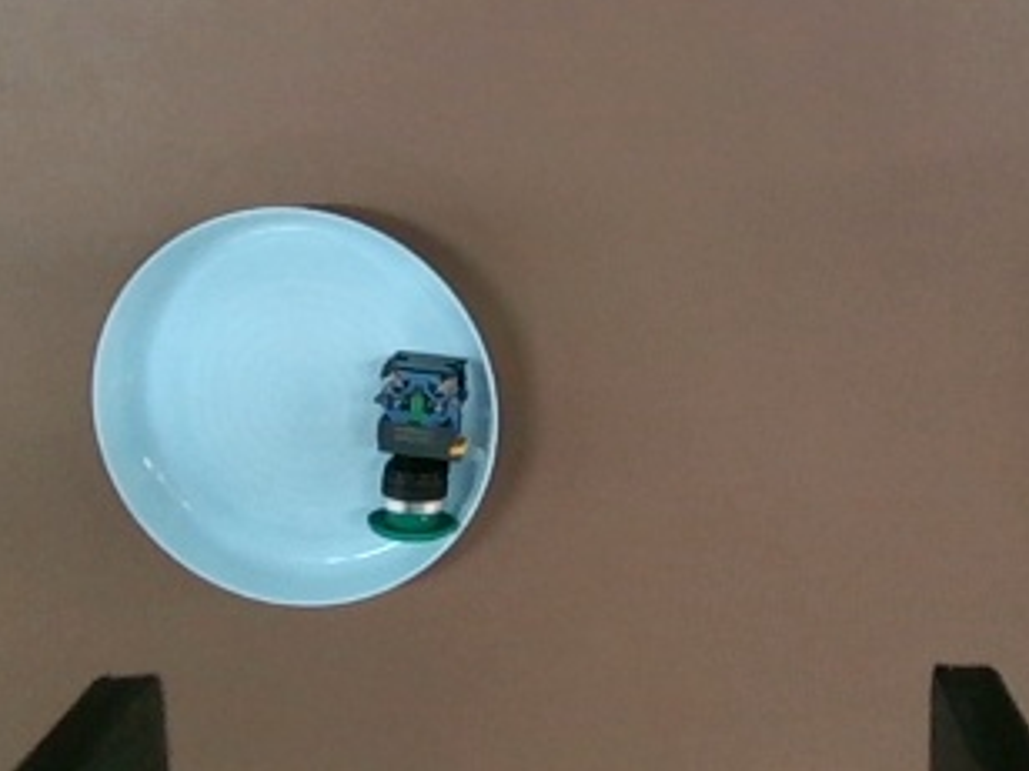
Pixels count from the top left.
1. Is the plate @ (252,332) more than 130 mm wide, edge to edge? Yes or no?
Yes.
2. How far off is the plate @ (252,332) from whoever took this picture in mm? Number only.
585
